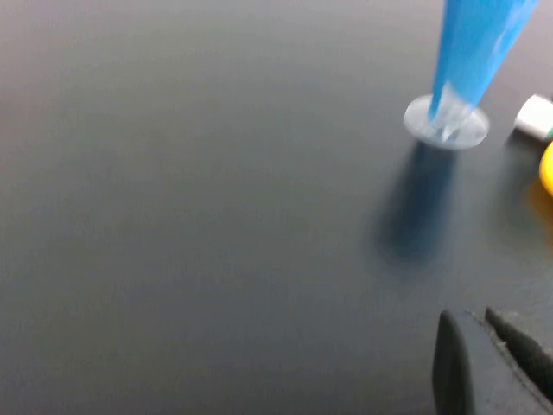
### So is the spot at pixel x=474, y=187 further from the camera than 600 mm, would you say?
No.

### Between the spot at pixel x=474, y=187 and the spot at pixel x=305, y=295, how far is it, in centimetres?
My estimate is 12.9 cm.

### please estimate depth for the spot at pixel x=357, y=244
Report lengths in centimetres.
Looks like 26.0 cm.

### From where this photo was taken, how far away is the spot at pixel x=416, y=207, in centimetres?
It's 28.3 cm away.

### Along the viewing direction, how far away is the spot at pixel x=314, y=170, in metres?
Roughly 0.303 m from the viewpoint.

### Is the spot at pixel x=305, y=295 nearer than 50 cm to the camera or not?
Yes.

